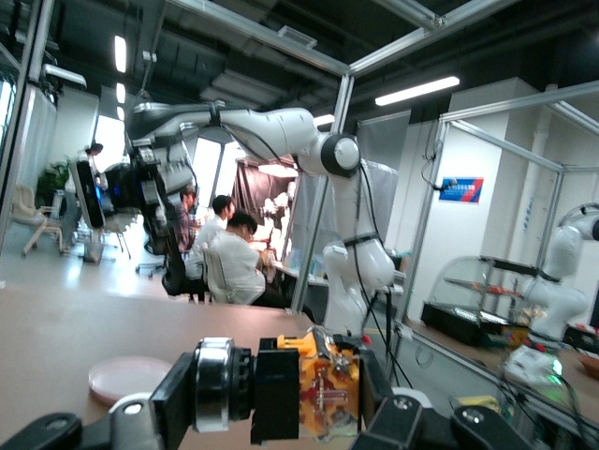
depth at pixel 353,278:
1023 mm
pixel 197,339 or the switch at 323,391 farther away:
Pixel 197,339
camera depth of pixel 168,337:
1107 mm
